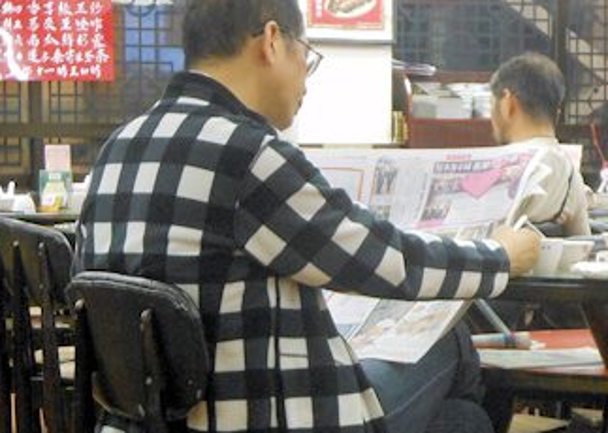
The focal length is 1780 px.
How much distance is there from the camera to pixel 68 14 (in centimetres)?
870

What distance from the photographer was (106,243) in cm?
252

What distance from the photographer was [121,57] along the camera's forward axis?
8.88 meters

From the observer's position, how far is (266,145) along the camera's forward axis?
7.96 ft

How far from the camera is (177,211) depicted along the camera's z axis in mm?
2436

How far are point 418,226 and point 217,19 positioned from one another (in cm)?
43

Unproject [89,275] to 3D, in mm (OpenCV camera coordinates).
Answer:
(-293, 81, 2419)

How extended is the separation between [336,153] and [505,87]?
7.22 ft

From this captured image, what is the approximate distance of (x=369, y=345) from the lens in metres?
2.68

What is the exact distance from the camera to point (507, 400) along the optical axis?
295cm

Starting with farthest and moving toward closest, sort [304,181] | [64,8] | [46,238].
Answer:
1. [64,8]
2. [46,238]
3. [304,181]

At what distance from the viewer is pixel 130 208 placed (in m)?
2.48

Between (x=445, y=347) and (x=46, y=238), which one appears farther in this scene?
(x=46, y=238)

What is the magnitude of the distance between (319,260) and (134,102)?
21.8ft

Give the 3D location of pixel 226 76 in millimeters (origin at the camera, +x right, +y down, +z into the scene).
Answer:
(-113, -205, 2598)

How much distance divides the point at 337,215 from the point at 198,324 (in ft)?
0.83

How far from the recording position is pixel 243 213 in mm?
2417

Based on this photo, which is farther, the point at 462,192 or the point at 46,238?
the point at 46,238

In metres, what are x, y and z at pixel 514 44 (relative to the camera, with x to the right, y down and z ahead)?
(1.13, -0.92, 9.49)

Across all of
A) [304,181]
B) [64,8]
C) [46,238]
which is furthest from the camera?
[64,8]

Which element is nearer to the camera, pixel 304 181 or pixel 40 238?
pixel 304 181

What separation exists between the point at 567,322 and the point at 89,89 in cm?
437

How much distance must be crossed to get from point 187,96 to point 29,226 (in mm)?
1702
